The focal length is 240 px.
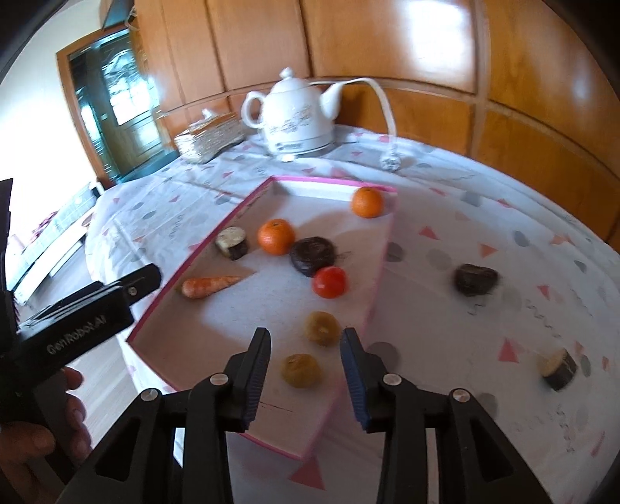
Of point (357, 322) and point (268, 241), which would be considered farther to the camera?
point (268, 241)

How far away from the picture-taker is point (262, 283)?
0.24 metres

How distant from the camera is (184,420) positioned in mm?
62

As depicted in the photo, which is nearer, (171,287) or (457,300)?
(457,300)

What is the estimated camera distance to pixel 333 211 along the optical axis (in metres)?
0.30

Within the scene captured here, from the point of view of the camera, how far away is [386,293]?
8.34 inches

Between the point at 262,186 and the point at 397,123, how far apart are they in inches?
12.92

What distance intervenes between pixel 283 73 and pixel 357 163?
0.25m

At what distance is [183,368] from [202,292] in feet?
0.26

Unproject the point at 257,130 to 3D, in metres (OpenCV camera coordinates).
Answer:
(-0.142, -0.427, 0.629)

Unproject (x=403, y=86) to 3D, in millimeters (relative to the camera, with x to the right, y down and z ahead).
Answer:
(198, -365, 338)

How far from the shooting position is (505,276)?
0.675 feet

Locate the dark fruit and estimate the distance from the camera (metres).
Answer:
[476, 279], 0.177 metres

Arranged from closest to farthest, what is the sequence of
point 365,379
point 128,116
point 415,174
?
point 365,379
point 415,174
point 128,116

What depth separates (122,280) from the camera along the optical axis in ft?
0.37

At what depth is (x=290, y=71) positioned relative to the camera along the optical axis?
353mm

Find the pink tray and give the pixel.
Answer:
[379, 255]

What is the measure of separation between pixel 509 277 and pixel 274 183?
0.35 meters

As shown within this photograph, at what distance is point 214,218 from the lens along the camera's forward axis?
0.34 metres
